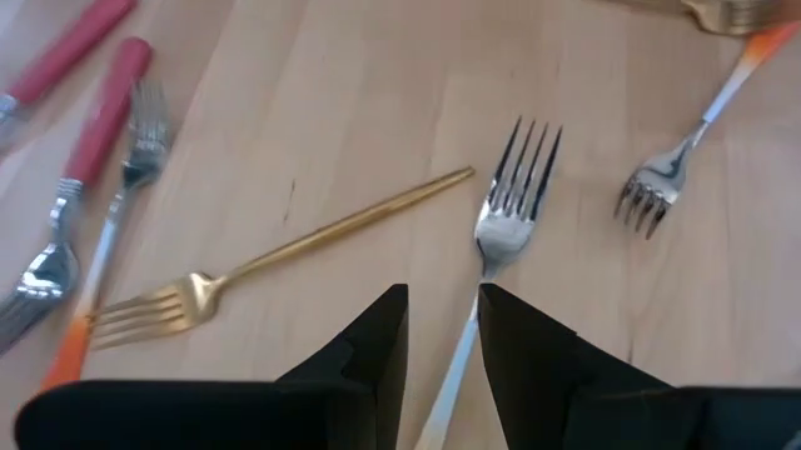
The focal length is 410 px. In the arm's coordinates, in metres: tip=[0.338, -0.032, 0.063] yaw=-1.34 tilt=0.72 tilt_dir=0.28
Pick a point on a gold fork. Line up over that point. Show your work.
Gold fork: pixel (173, 308)
Where the gripper would land: (435, 332)
Error right in the picture ≈ -0.122 m
Error up in the picture ≈ 0.012 m
Picture right, in the arm's axes = (cos(yaw), sin(yaw)) = (cos(-1.34), sin(-1.34)) = (0.229, -0.973)
Picture up, in the arm's axes = (-sin(yaw), cos(yaw)) = (0.973, 0.229)
Move = error right * picture right + error up * picture up = -0.122 * (0.229, -0.973) + 0.012 * (0.973, 0.229) = (-0.016, 0.121) m
Target = tip + move = (0.338, -0.032) + (-0.016, 0.121) = (0.322, 0.089) m
Length of the move = sqrt((-0.016)^2 + 0.121^2) = 0.122 m
Lined up already (within 0.02 m)? 0.122 >= 0.02, so no
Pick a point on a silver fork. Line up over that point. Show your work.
Silver fork: pixel (513, 201)
Where the gripper would land: (435, 332)
Error right in the picture ≈ 0.040 m
Error up in the picture ≈ 0.060 m
Picture right, in the arm's axes = (cos(yaw), sin(yaw)) = (cos(-1.34), sin(-1.34)) = (0.229, -0.973)
Picture up, in the arm's axes = (-sin(yaw), cos(yaw)) = (0.973, 0.229)
Move = error right * picture right + error up * picture up = 0.040 * (0.229, -0.973) + 0.060 * (0.973, 0.229) = (0.068, -0.025) m
Target = tip + move = (0.338, -0.032) + (0.068, -0.025) = (0.406, -0.057) m
Length of the move = sqrt(0.068^2 + (-0.025)^2) = 0.072 m
Lined up already (within 0.02 m)? 0.072 >= 0.02, so no
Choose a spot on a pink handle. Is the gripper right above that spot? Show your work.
Pink handle: pixel (132, 58)
Where the gripper would land: (435, 332)
Error right in the picture ≈ -0.172 m
Error up in the picture ≈ 0.156 m
Picture right, in the arm's axes = (cos(yaw), sin(yaw)) = (cos(-1.34), sin(-1.34)) = (0.229, -0.973)
Picture up, in the arm's axes = (-sin(yaw), cos(yaw)) = (0.973, 0.229)
Move = error right * picture right + error up * picture up = -0.172 * (0.229, -0.973) + 0.156 * (0.973, 0.229) = (0.112, 0.203) m
Target = tip + move = (0.338, -0.032) + (0.112, 0.203) = (0.450, 0.171) m
Length of the move = sqrt(0.112^2 + 0.203^2) = 0.232 m
Lined up (within 0.02 m)? 0.232 >= 0.02, so no
